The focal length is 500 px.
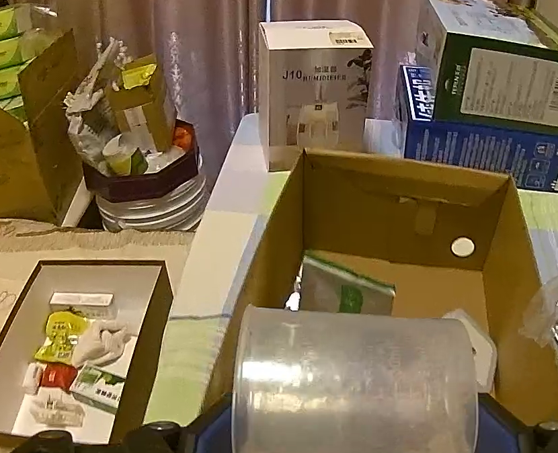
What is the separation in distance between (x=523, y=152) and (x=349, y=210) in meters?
0.292

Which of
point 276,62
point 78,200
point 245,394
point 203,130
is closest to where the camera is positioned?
point 245,394

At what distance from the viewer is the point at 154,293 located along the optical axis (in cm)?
75.1

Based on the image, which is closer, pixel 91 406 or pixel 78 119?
pixel 91 406

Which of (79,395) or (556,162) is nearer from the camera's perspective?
(556,162)

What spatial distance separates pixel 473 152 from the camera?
63.8cm

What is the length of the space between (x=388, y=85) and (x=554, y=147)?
3.357 feet

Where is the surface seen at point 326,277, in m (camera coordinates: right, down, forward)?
(0.037, 0.040, 0.395)

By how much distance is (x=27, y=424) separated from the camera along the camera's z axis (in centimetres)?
66.0

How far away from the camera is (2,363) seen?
2.206 ft

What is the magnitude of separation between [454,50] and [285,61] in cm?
20.6

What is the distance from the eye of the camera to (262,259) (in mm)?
383

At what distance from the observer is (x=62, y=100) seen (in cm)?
117.2

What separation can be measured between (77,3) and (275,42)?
128.4 centimetres

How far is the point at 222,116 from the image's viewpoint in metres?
1.741

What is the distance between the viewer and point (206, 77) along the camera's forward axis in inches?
65.56

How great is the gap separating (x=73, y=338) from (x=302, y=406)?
2.512ft

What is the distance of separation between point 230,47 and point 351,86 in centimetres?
109.3

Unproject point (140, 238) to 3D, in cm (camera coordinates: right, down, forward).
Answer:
(-28.7, 2.0, 101.3)

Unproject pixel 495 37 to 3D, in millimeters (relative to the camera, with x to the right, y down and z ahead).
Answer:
(256, -240, 547)

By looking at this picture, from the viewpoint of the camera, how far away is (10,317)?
715mm

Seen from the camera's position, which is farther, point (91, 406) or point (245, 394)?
point (91, 406)

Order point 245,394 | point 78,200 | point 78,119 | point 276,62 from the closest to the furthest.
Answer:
1. point 245,394
2. point 276,62
3. point 78,119
4. point 78,200
